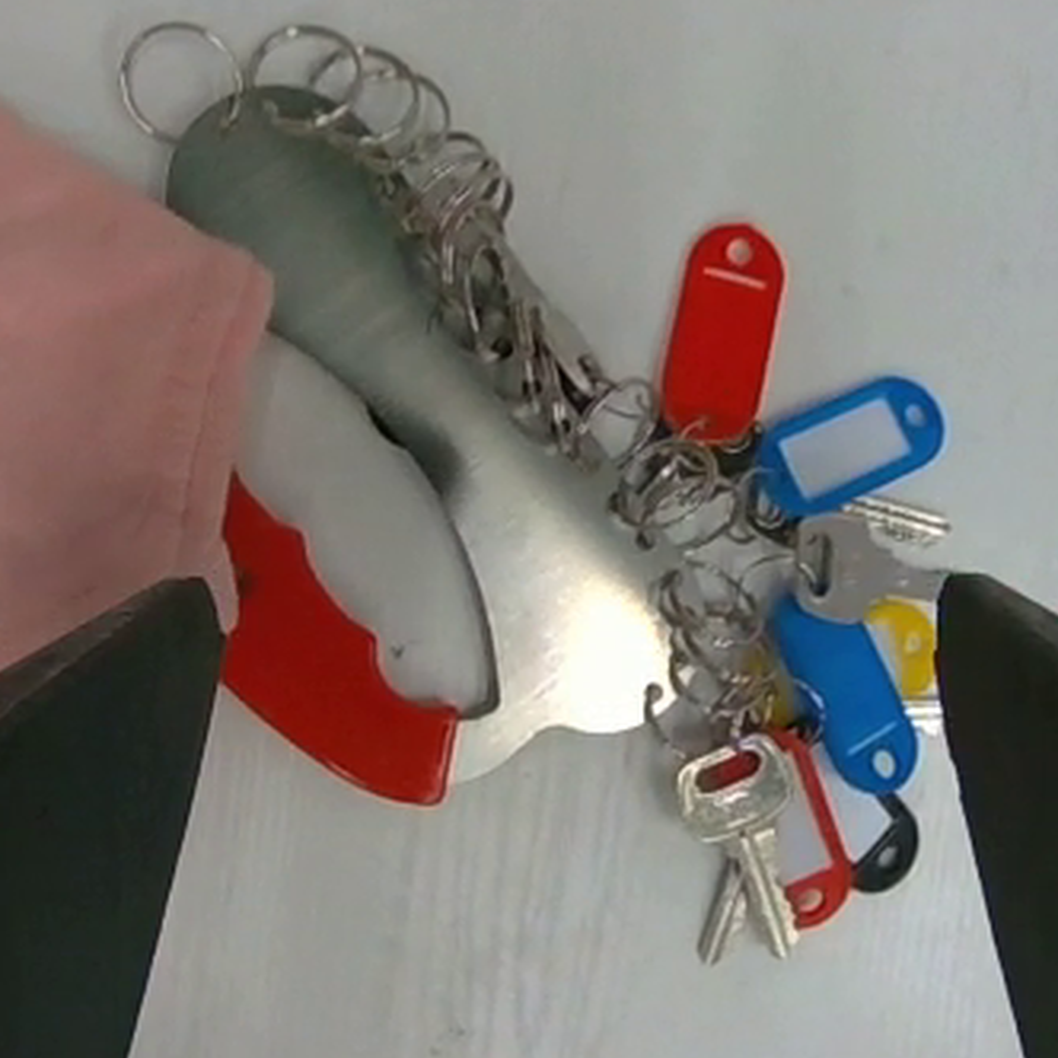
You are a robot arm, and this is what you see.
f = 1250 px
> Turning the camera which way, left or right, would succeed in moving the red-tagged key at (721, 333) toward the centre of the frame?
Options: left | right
right
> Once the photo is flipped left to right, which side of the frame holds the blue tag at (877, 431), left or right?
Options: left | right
left
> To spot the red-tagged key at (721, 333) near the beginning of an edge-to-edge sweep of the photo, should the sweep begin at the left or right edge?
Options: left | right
right
